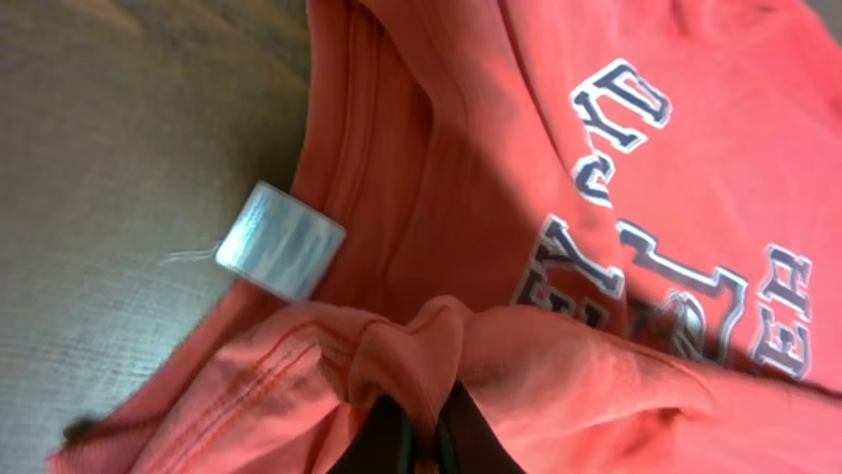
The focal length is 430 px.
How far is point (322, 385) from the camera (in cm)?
15.0
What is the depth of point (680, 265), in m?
0.24
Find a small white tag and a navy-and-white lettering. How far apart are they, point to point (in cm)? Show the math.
Small white tag: pixel (280, 240), depth ≈ 15.8 cm
Navy-and-white lettering: pixel (637, 241), depth ≈ 22.8 cm
Gap in the image plane ≈ 16.7 cm
Depth gap = 22.8 - 15.8 = 7.0 cm
Total distance = sqrt(gap in the image plane^2 + depth gap^2) = sqrt(16.7^2 + 7.0^2) = 18.1 cm
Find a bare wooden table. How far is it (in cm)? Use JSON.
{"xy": [119, 145], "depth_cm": 14.0}
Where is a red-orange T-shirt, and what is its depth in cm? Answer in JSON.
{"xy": [447, 157], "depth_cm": 17.7}
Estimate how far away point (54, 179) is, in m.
0.13
